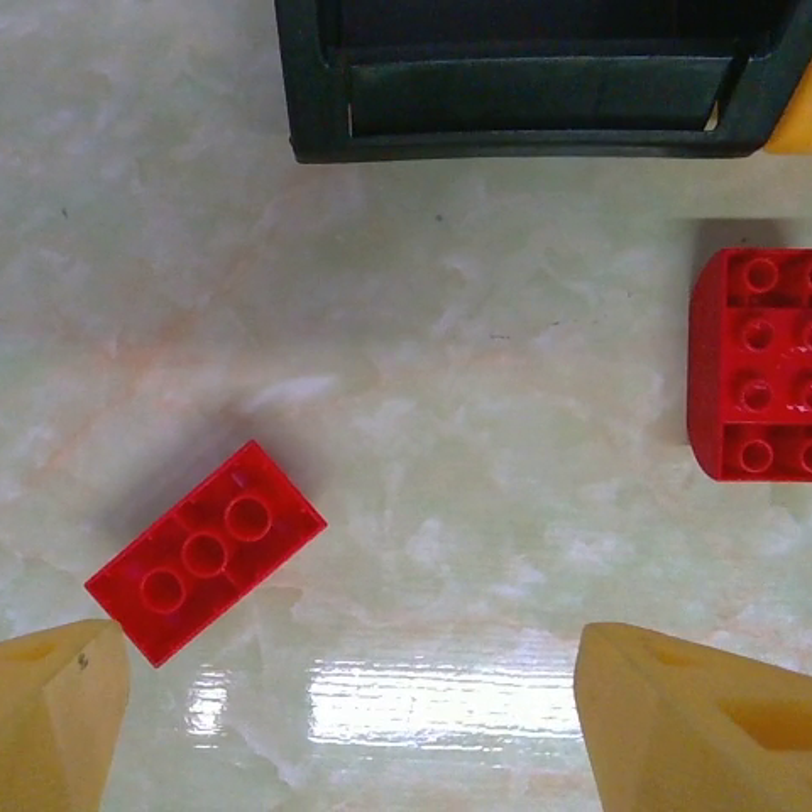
Is a rightward sweep from the image centre the one that risks meeting the red lego located at x=208, y=554?
=> no
To drag the red lego located at x=208, y=554 toward the centre of the photo, which way should it be pulled, left or right?
=> right
